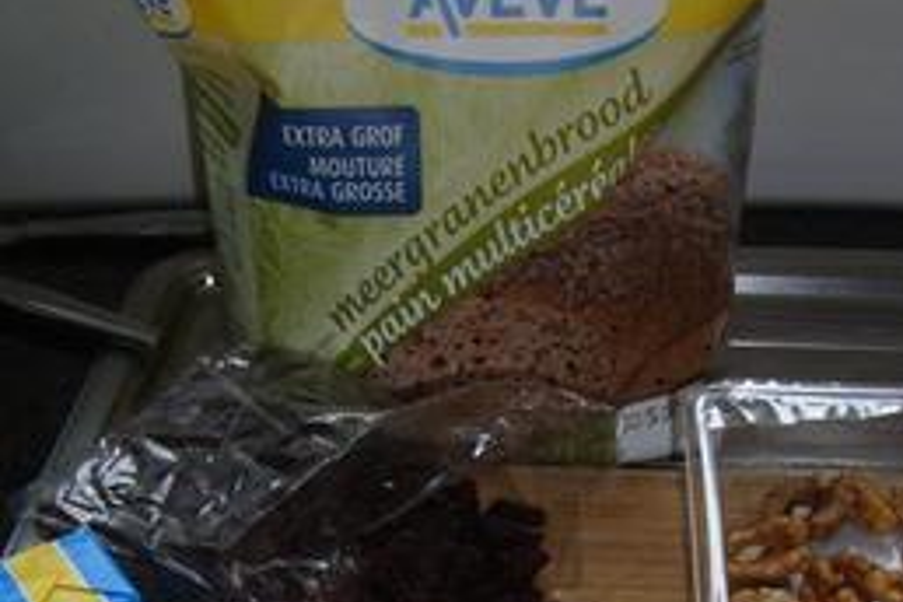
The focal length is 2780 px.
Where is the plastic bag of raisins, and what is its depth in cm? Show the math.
Position in the image: (341, 519)
Opposite edges: (68, 477), (565, 547)
Size in the image = sqrt((565 - 68)**2 + (547 - 477)**2) = 502 px
Actual size ~ 16.2 cm
Depth = focal length * actual size / size in the image = 2780 * 16.2 / 502 = 89.7 cm
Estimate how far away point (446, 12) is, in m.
0.856
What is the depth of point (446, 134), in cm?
88.1
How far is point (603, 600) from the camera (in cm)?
92.1
